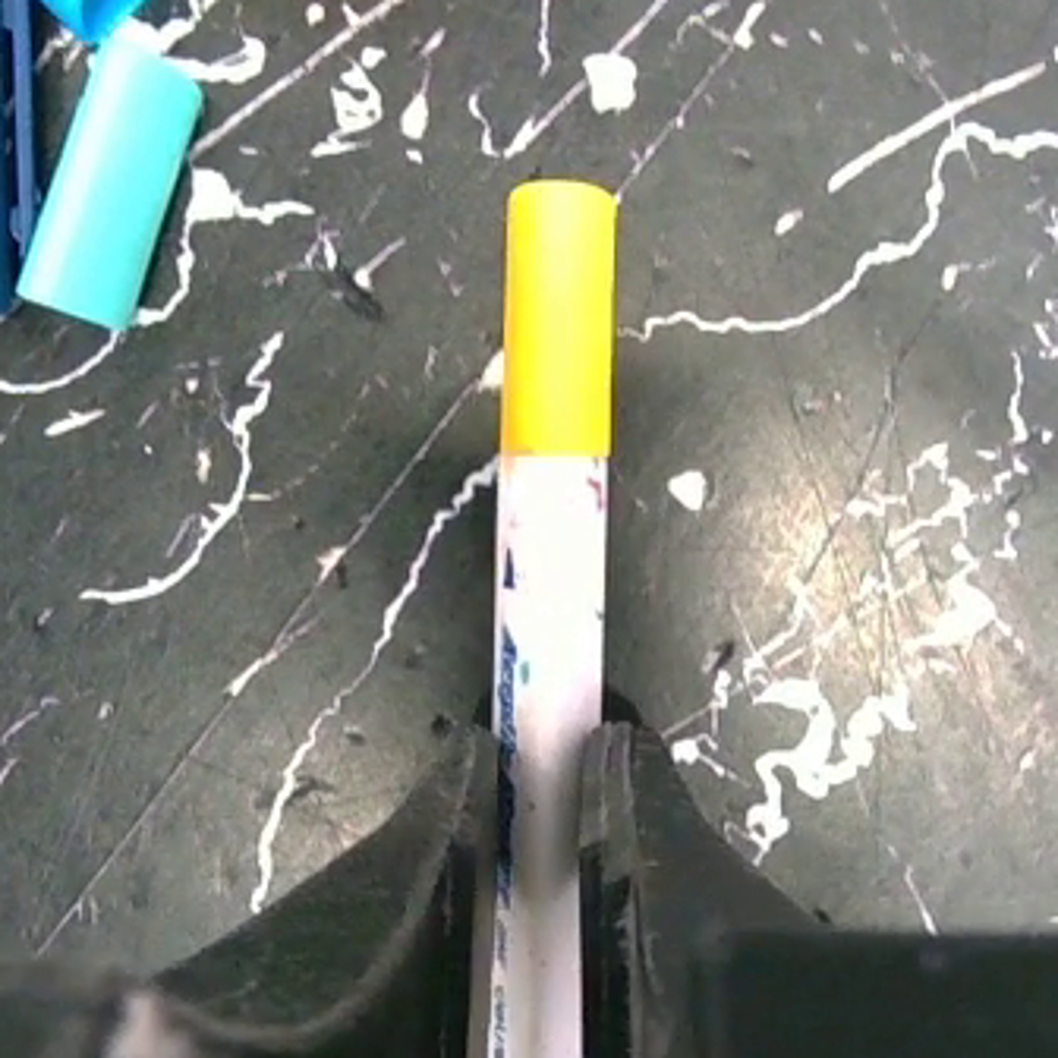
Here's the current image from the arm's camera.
How long would the yellow pen cap at 558,218 be if I held it up to a ruler?
(1) 2.0 centimetres
(2) 3.0 centimetres
(3) 4.6 centimetres
(2) 3.0 centimetres
The yellow pen cap at 558,218 less wide than 3 centimetres?
(1) Yes
(2) No
(1) Yes
